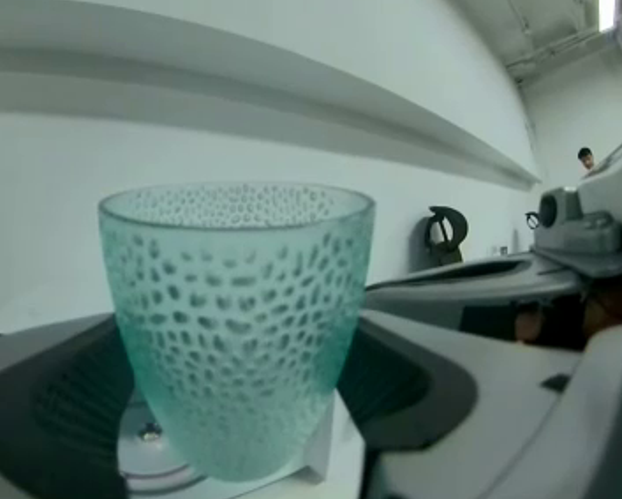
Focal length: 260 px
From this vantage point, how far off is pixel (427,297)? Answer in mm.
115
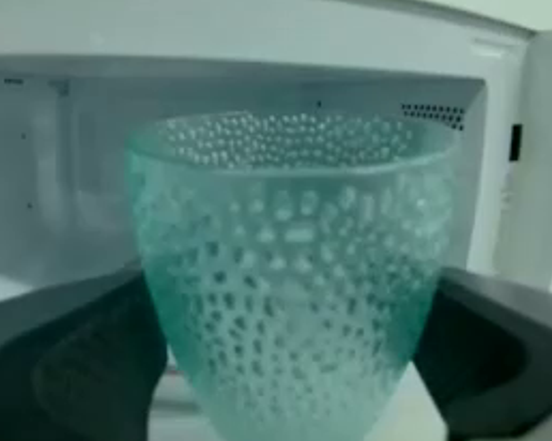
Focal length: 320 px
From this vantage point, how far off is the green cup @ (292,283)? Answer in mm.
52
